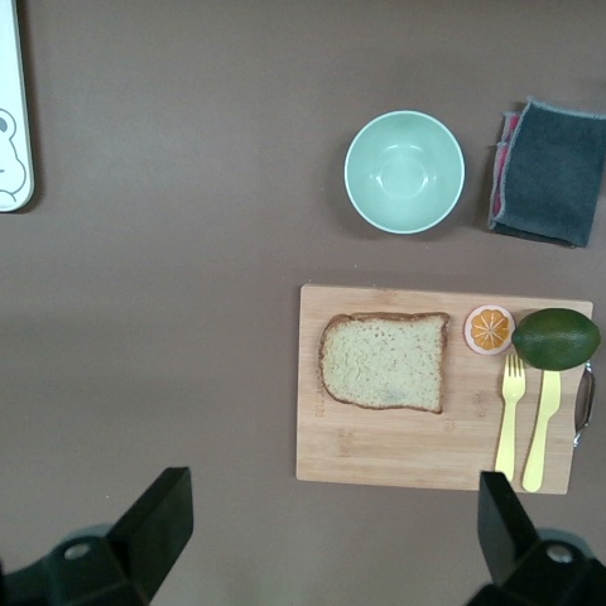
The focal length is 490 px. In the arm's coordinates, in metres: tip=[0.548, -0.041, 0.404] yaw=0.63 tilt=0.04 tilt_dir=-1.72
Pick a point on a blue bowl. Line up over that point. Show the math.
Blue bowl: at (403, 171)
Spot straight below the gripper: (368, 307)
Gap right in the picture ≈ 0.040 m
Gap up in the picture ≈ 0.149 m
Picture right, in the arm's axes = (cos(yaw), sin(yaw)) = (cos(0.63), sin(0.63)) = (0.808, 0.589)
Picture up, in the arm's axes = (-sin(yaw), cos(yaw)) = (-0.589, 0.808)
Move = gap right · picture right + gap up · picture up = 0.040 · (0.808, 0.589) + 0.149 · (-0.589, 0.808) = (-0.055, 0.144) m
Goal = tip + move = (0.548, -0.041) + (-0.055, 0.144) = (0.493, 0.103) m
Distance to move = √((-0.055)² + 0.144²) = 0.154 m
Lined up before the move (within 0.02 m)? 0.154 ≥ 0.02, so no
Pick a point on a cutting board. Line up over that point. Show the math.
Cutting board: at (350, 445)
Spot straight below the gripper: (368, 307)
Gap right in the picture ≈ -0.025 m
Gap up in the picture ≈ -0.166 m
Picture right, in the arm's axes = (cos(yaw), sin(yaw)) = (cos(0.63), sin(0.63)) = (0.808, 0.589)
Picture up, in the arm's axes = (-sin(yaw), cos(yaw)) = (-0.589, 0.808)
Move = gap right · picture right + gap up · picture up = -0.025 · (0.808, 0.589) + (-0.166) · (-0.589, 0.808) = (0.078, -0.149) m
Goal = tip + move = (0.548, -0.041) + (0.078, -0.149) = (0.626, -0.190) m
Distance to move = √(0.078² + (-0.149)²) = 0.168 m
Lined up before the move (within 0.02 m)? 0.168 ≥ 0.02, so no
